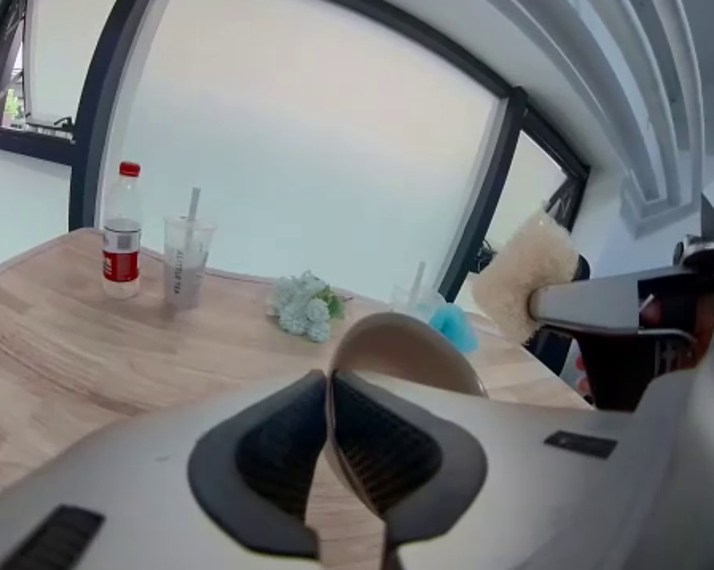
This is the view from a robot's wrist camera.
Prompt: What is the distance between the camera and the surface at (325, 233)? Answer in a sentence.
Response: Looking through the camera, the surface at (325, 233) is about 933 millimetres away.

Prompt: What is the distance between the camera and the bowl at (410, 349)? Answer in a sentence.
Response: Looking through the camera, the bowl at (410, 349) is about 158 millimetres away.

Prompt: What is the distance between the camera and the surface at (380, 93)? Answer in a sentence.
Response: Looking through the camera, the surface at (380, 93) is about 741 millimetres away.

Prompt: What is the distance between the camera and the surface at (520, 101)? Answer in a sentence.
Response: Looking through the camera, the surface at (520, 101) is about 842 millimetres away.

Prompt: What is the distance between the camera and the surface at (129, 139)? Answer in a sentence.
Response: Looking through the camera, the surface at (129, 139) is about 522 millimetres away.

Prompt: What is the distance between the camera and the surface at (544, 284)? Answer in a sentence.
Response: Looking through the camera, the surface at (544, 284) is about 153 millimetres away.

